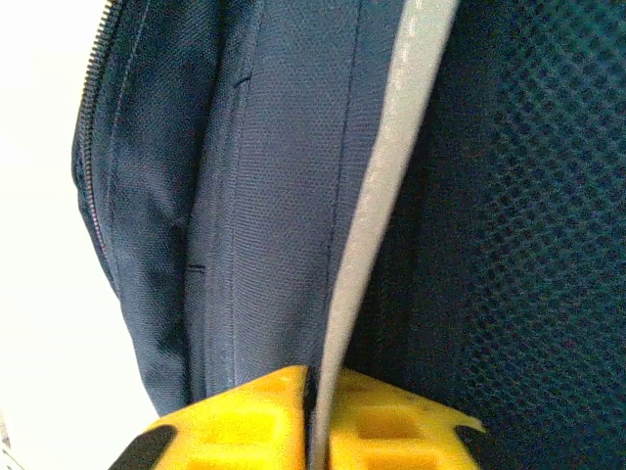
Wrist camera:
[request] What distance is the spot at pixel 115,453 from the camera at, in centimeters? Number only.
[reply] 37.1
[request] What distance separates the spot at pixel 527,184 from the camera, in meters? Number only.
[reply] 0.068
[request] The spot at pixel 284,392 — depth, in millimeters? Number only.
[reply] 76
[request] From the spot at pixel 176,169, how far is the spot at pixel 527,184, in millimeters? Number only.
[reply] 96
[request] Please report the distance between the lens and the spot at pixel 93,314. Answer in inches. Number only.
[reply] 13.2
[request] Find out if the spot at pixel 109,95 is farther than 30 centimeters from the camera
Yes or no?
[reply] no
